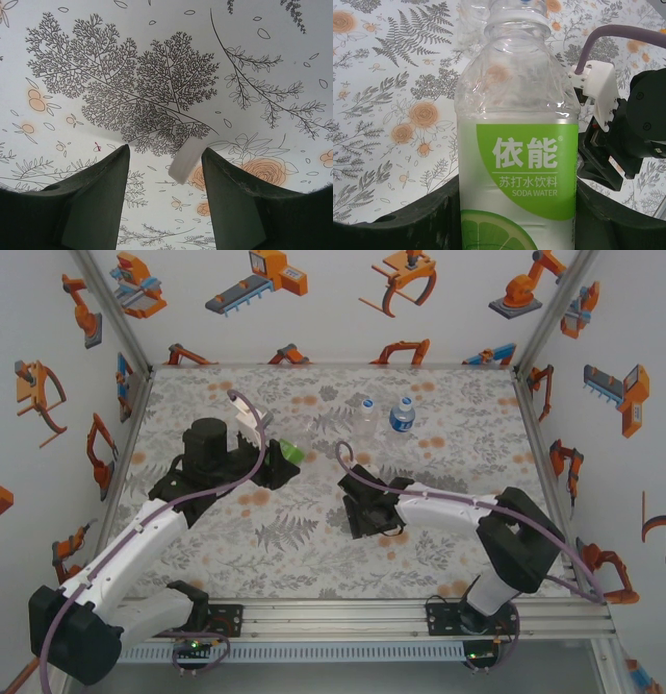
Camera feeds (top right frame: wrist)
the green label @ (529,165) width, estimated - 0.037 m
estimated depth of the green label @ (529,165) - 0.093 m
